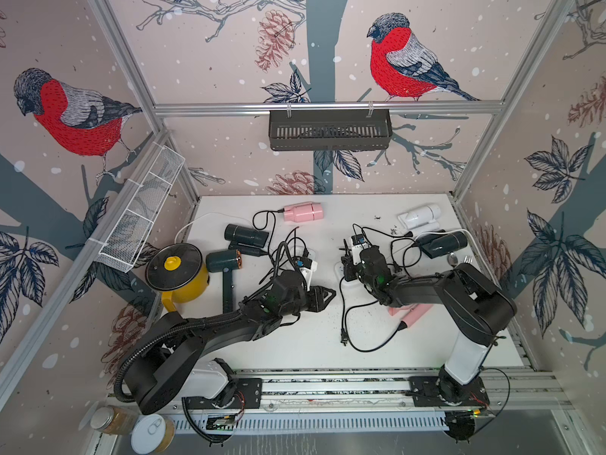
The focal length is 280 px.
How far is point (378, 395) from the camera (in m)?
0.75
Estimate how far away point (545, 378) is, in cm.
78.0
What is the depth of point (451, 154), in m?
1.11
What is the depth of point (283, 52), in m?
0.84
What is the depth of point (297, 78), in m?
0.90
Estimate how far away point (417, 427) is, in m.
0.70
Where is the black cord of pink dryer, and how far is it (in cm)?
(280, 211), 115.4 cm
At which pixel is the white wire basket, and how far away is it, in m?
(149, 193), 0.930 m
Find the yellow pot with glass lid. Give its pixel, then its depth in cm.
(178, 269), 85.2 cm
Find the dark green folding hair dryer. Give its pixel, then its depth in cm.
(436, 245), 100.6 cm
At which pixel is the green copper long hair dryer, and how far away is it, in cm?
(224, 262), 94.9 cm
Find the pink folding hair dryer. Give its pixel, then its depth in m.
(300, 212), 1.100 m
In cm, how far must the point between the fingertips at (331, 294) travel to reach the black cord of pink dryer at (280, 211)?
45.7
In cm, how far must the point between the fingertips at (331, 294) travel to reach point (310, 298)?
10.6
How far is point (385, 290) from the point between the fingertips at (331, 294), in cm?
18.2
